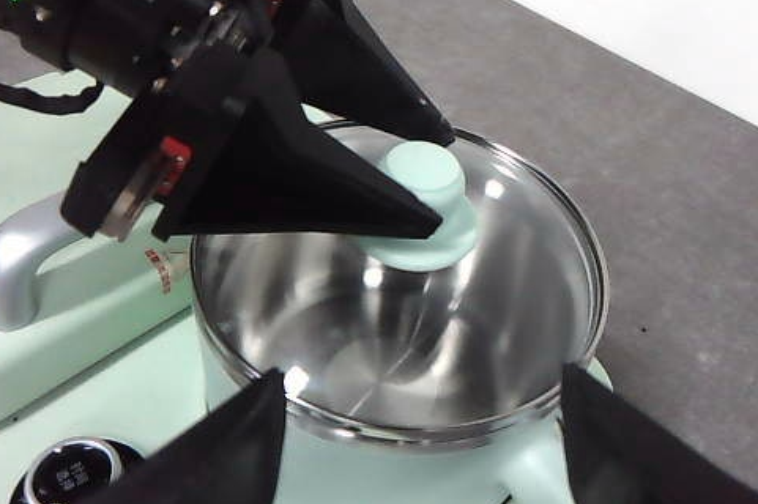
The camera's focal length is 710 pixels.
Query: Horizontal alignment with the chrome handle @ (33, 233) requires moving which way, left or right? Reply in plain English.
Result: With respect to the fingers, the chrome handle @ (33, 233) is located on the left.
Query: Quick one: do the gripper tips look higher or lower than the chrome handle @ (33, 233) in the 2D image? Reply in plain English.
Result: The gripper tips are lower in the 2D image.
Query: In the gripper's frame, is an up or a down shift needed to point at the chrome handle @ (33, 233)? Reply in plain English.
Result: In the tool frame, pointing straight at the chrome handle @ (33, 233) requires the gripper to move down.
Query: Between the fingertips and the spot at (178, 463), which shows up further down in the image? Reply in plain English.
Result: The spot at (178, 463) is further down in the image.
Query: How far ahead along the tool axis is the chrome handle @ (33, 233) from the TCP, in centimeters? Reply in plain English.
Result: The fingertips would draw even with the chrome handle @ (33, 233) after a forward move of 15.1 centimeters.
